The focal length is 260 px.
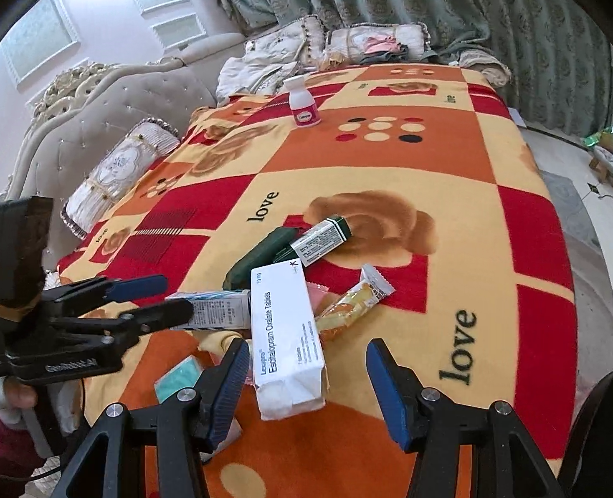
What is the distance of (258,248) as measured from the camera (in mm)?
242

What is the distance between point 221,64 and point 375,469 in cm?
216.6

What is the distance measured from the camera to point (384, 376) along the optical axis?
0.292ft

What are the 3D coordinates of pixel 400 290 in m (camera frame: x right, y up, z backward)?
(0.076, -0.032, -0.196)

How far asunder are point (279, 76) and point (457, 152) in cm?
150.1

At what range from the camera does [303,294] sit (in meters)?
0.175

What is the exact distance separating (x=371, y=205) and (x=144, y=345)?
301 mm

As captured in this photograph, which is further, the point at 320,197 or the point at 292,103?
the point at 292,103

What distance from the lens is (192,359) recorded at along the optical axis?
18.4 centimetres

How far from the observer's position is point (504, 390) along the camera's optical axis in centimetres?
11.7

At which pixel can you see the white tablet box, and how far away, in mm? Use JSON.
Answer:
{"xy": [286, 338], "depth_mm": 148}

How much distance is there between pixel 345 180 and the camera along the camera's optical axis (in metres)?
0.314

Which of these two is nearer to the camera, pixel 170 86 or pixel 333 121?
pixel 333 121

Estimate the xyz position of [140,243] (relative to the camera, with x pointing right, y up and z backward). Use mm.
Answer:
(-294, 17, -393)

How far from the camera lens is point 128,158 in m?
0.877

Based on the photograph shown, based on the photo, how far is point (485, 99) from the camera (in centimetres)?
41.1

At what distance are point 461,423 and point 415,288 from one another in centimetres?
14.2

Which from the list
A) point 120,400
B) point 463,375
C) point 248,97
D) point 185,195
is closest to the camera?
point 463,375
